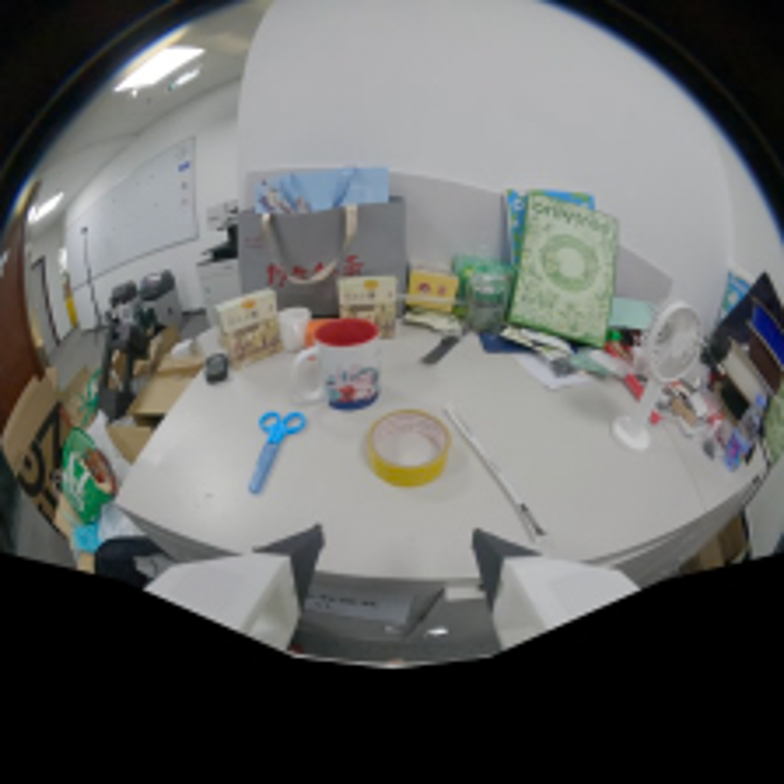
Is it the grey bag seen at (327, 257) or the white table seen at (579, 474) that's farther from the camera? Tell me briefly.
the grey bag
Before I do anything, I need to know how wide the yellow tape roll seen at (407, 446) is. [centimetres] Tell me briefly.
The yellow tape roll seen at (407, 446): about 8.5 cm.
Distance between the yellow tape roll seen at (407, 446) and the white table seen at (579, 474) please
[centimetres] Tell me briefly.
Estimated: 20.8 cm.
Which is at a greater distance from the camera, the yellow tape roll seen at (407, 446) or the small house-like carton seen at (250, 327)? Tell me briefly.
The small house-like carton, I'd say.
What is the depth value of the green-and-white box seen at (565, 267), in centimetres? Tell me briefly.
It's roughly 48.4 cm from the lens.
